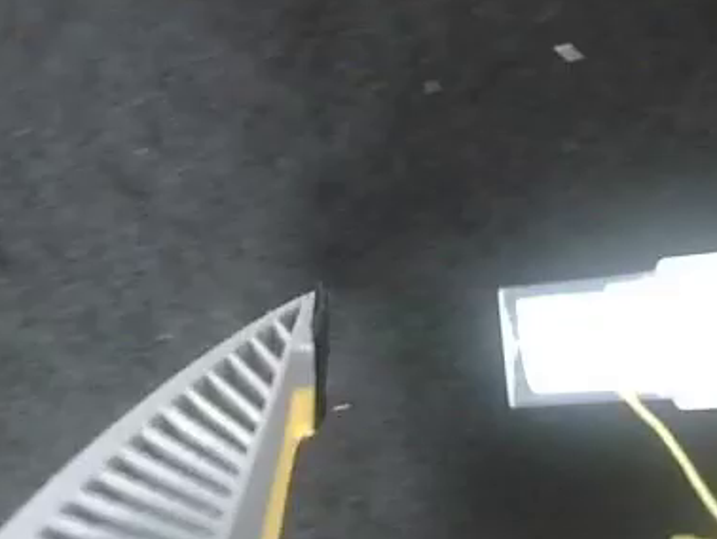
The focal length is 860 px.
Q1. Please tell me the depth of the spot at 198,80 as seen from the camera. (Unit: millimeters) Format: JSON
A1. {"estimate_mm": 153}

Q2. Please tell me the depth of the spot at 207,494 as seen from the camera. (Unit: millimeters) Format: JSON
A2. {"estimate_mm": 99}

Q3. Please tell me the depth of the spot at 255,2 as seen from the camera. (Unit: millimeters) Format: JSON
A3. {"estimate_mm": 149}

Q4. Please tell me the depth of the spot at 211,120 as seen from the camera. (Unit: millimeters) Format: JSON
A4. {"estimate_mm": 155}

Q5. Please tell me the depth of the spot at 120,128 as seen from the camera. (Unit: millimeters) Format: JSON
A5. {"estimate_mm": 157}

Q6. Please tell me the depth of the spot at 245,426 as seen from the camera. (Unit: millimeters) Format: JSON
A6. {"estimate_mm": 110}

